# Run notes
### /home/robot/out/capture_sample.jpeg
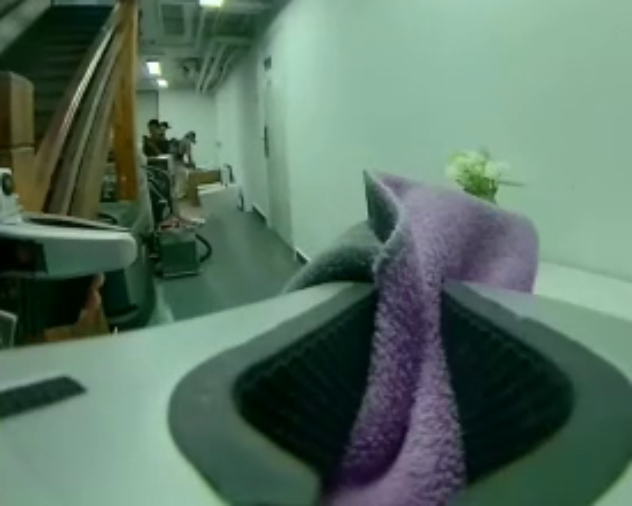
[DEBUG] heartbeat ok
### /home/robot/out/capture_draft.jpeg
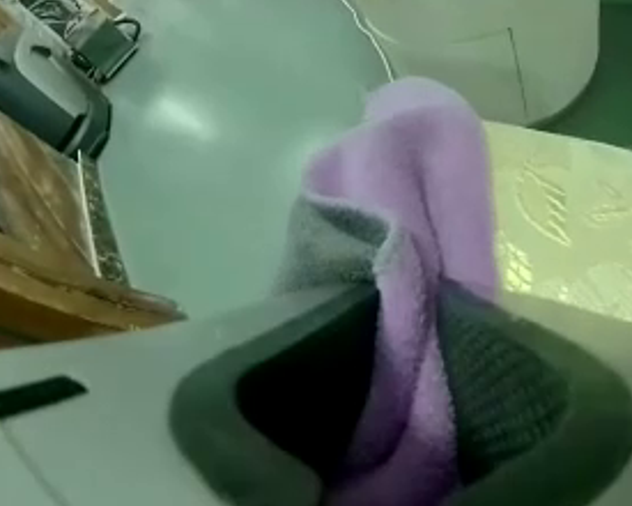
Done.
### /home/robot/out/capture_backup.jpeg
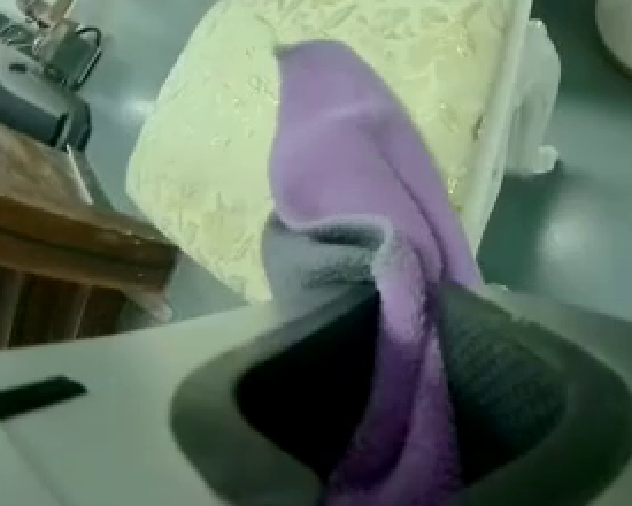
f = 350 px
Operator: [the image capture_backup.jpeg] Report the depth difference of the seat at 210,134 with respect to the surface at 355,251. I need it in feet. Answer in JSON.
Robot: {"result_ft": 0.5}
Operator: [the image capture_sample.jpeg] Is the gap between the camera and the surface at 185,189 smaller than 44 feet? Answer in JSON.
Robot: {"result": true}
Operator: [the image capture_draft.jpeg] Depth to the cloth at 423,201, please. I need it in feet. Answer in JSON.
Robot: {"result_ft": 0.4}
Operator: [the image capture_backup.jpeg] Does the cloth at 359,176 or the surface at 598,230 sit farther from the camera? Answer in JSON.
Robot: {"result": "surface at 598,230"}
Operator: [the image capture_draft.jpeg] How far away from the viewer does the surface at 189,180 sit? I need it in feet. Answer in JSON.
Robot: {"result_ft": 3.6}
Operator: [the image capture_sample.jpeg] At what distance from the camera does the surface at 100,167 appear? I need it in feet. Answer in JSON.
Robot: {"result_ft": 6.8}
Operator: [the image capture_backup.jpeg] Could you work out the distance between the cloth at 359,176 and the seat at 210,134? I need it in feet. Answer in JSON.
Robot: {"result_ft": 0.6}
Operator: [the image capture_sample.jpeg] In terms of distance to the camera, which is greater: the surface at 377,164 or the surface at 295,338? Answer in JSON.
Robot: {"result": "surface at 377,164"}
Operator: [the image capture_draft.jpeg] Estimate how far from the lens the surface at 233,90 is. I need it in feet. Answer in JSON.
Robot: {"result_ft": 3.7}
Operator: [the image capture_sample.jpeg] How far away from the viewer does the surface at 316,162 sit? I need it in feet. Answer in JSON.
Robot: {"result_ft": 7.7}
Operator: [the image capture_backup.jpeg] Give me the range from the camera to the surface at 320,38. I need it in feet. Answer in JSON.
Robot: {"result_ft": 0.7}
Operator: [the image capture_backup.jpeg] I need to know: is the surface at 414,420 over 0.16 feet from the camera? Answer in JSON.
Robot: {"result": true}
